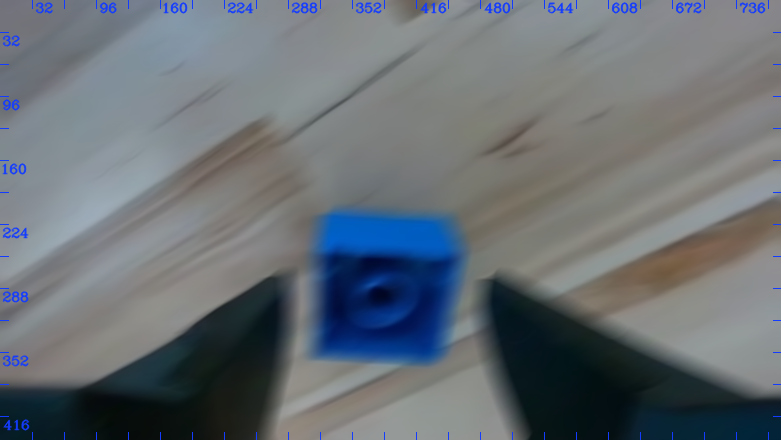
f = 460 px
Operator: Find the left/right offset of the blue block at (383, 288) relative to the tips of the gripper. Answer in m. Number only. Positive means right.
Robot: -0.002
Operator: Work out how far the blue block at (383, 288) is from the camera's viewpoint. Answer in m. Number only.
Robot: 0.117
